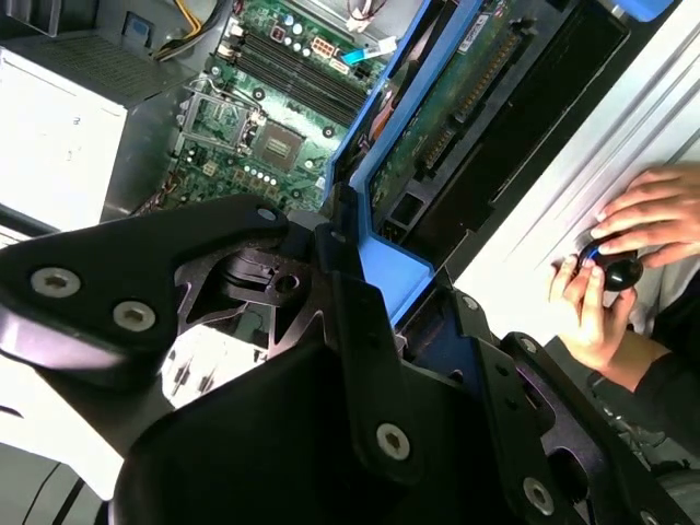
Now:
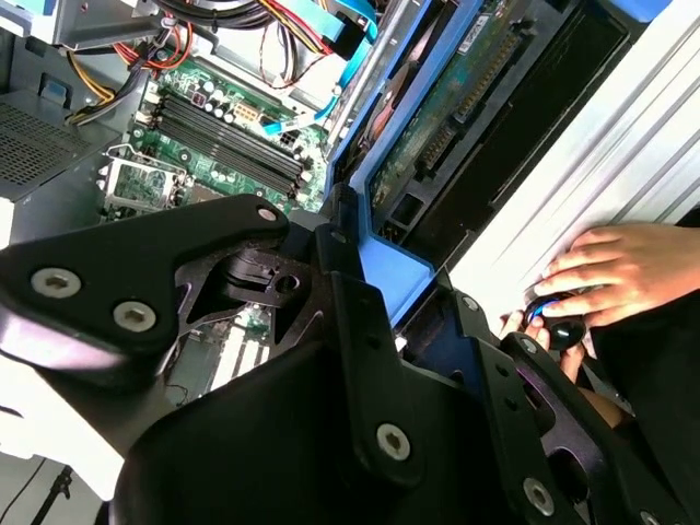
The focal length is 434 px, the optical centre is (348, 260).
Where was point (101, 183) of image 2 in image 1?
[180, 118]
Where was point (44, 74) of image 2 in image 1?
[129, 13]
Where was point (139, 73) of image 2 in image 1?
[223, 7]
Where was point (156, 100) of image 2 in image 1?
[240, 32]
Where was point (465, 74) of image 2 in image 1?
moved
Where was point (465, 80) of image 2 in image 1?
moved
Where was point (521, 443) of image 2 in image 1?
on the gripper
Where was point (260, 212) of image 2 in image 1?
on the gripper
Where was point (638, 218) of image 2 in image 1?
[696, 157]
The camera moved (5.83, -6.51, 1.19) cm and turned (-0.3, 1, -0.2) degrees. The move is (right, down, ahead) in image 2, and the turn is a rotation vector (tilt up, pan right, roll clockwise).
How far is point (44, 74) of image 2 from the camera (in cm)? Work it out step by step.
In image 1: (129, 13)
Lens distortion: small
Without the rotation = (129, 13) rotated by (0.3, -1, 0.2) degrees = (120, 7)
Disparity in x = 120 - 44 = 76 px
Pixels from centre = 120 - 348 = -228 px
Depth = (focal length × move right - pixels from centre × move ahead) / disparity = (434 × 5.83 - (-228) × 1.19) / 76 = (2530.22 - (-271.32)) / 76 = 2801.54 / 76 = 36.9 cm
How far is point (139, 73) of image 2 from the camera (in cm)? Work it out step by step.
In image 1: (223, 7)
Lens distortion: small
Without the rotation = (223, 7) rotated by (0.3, -1, 0.2) degrees = (215, 2)
Disparity in x = 215 - 139 = 76 px
Pixels from centre = 215 - 348 = -133 px
Depth = (focal length × move right - pixels from centre × move ahead) / disparity = (434 × 5.83 - (-133) × 1.19) / 76 = (2530.22 - (-158.27)) / 76 = 2688.49 / 76 = 35.4 cm
